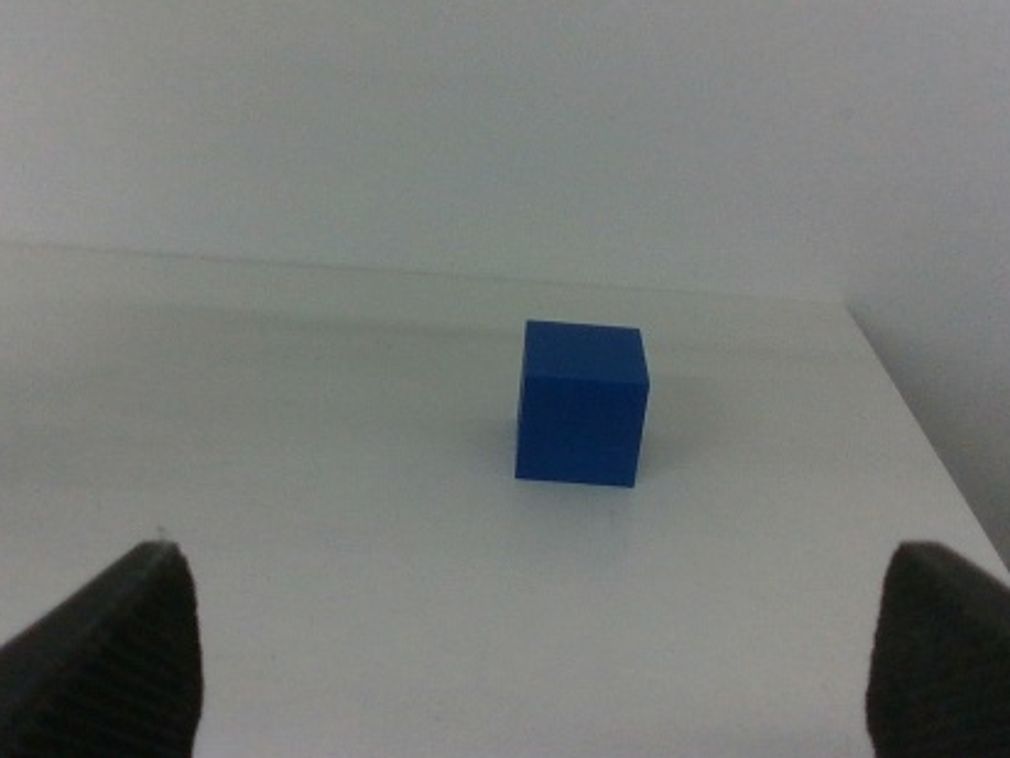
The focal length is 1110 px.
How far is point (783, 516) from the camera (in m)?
0.465
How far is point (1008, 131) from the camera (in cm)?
61.1
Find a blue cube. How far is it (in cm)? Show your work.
Position in the image: (584, 359)
Opposite edges: (577, 482), (589, 324)
Size in the image = sqrt((589 - 577)^2 + (482 - 324)^2) = 158 px
Real size: about 6.8 cm
Depth = focal length * real size / size in the image = 1110 * 6.8 / 158 = 47.8 cm
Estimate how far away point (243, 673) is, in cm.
35.8
